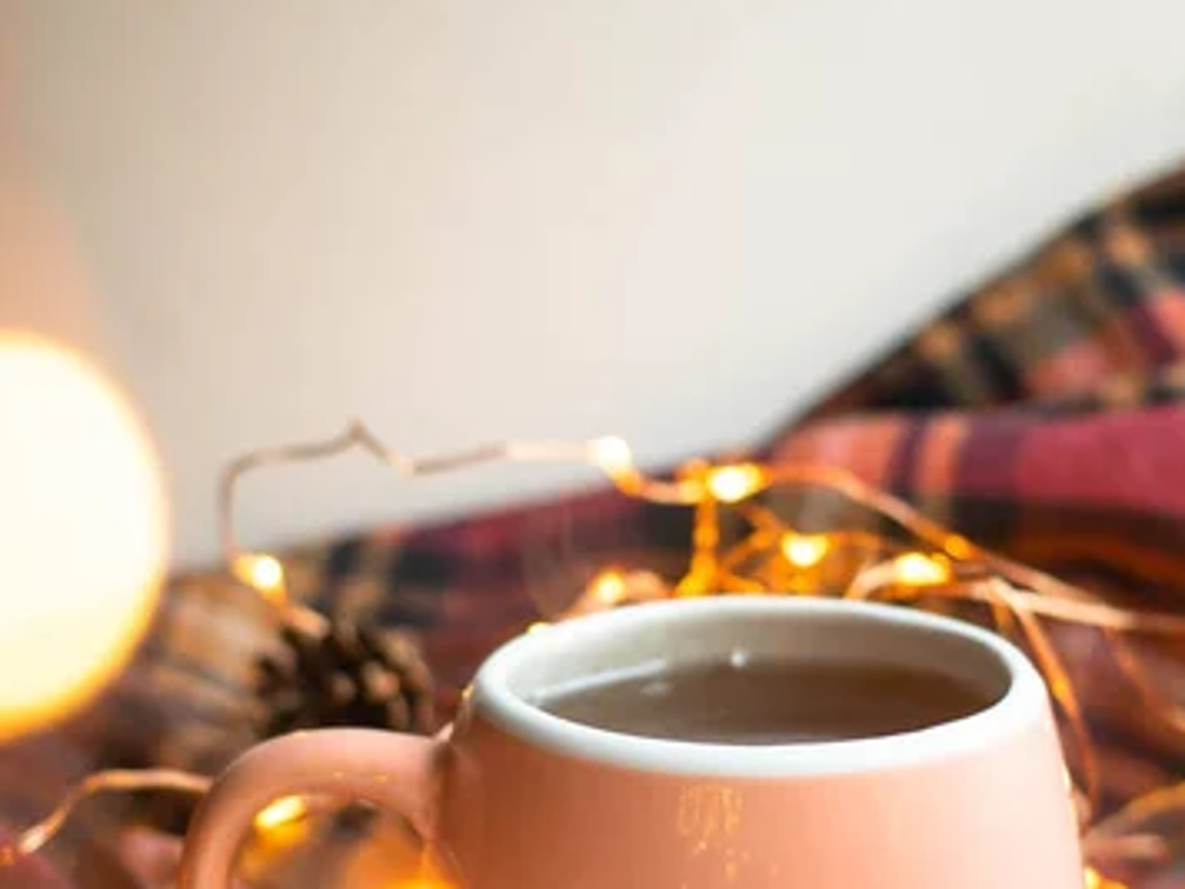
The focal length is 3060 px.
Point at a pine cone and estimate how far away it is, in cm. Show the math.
Pixel: (341, 677)
Endpoints: (257, 667), (431, 690)
Apparent size = √((431 - 257)² + (690 - 667)²) = 176 px
True size ≈ 3.3 cm
Distance = focal length · true size / apparent size = 3060 · 3.3 / 176 = 57.4 cm
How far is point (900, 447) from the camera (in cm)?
65.0
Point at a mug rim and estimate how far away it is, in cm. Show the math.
Pixel: (753, 760)
Endpoints: (467, 694), (1046, 694)
Apparent size = 1046 - 467 = 579 px
True size ≈ 7.8 cm
Distance = focal length · true size / apparent size = 3060 · 7.8 / 579 = 41.2 cm
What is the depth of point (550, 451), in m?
0.66
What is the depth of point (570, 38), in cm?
64.5
